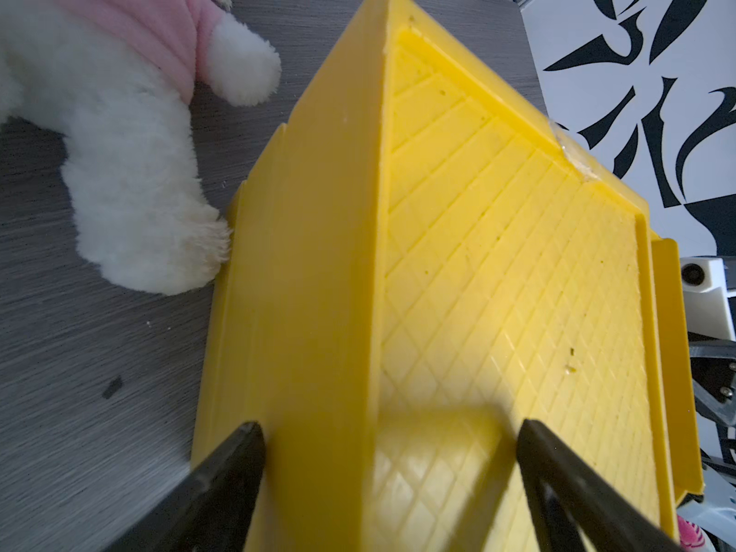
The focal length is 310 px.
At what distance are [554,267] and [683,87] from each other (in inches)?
26.34

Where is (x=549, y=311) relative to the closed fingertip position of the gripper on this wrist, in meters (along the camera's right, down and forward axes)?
(0.063, -0.035, 0.016)

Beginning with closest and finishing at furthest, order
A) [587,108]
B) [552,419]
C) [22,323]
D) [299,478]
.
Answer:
[299,478], [552,419], [22,323], [587,108]

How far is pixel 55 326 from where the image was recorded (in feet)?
0.665

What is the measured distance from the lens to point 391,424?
0.072 metres

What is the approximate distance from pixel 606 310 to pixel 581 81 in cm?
67.9

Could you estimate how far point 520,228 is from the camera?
0.109 meters

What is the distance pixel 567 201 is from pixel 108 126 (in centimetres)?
23.0

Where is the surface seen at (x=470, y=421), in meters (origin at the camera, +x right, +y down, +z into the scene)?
(0.028, 0.037, 0.084)

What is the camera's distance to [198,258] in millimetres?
183

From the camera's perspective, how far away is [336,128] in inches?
3.73

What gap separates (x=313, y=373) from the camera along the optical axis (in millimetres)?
84

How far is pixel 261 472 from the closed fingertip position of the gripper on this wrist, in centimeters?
3.9

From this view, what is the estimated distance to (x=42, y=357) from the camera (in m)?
0.199

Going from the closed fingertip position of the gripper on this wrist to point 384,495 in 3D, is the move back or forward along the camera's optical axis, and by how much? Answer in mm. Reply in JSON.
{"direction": "back", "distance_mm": 28}

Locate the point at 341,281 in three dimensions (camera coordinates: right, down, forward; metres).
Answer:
(-0.006, 0.001, 0.079)

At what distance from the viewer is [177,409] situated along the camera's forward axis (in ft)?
0.764

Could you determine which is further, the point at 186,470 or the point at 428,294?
the point at 186,470

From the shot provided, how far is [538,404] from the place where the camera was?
102mm

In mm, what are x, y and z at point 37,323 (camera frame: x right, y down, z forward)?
(-198, 26, 199)

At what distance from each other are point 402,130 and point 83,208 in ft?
0.568

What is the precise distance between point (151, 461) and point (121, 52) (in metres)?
0.237

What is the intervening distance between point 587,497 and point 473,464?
27 millimetres

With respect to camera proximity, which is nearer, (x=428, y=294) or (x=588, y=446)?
(x=428, y=294)

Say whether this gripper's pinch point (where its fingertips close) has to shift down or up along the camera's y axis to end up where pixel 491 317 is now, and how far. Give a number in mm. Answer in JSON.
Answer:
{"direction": "up", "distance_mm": 35}

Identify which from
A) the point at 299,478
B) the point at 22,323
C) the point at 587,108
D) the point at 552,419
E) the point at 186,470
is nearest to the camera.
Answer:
the point at 299,478

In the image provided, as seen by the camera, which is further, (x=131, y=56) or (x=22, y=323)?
(x=22, y=323)
